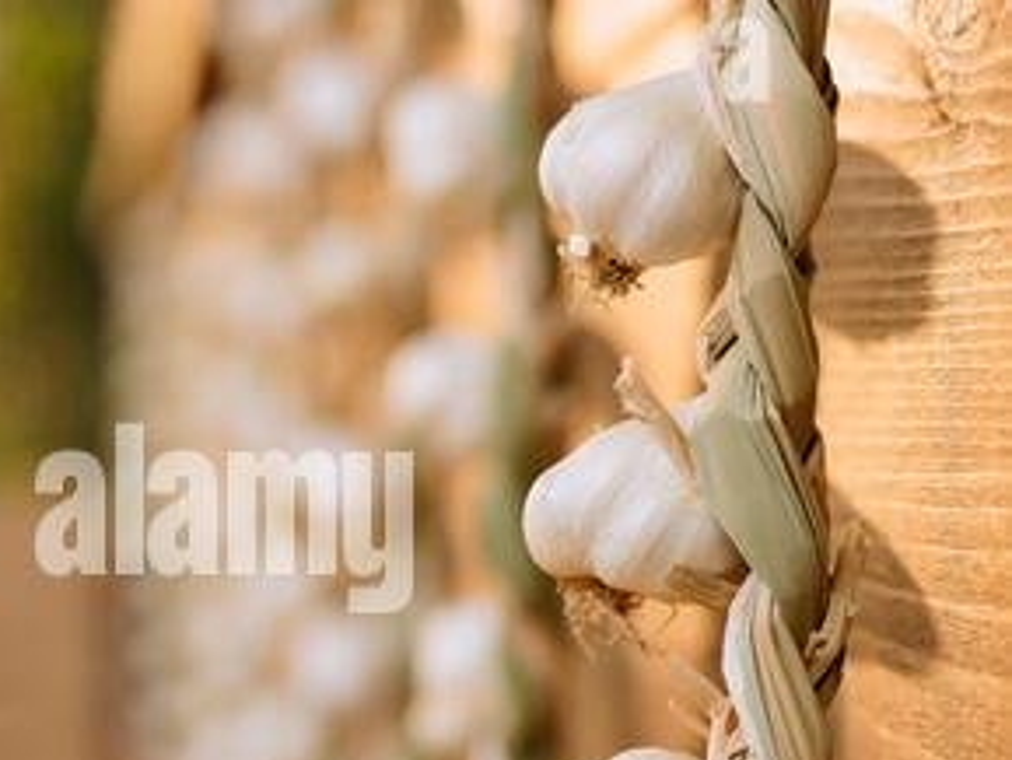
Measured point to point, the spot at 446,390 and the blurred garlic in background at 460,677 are 3.6 inches apart.
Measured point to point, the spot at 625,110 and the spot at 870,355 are 3.9 inches apart.
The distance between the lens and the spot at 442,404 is 42.2 inches.
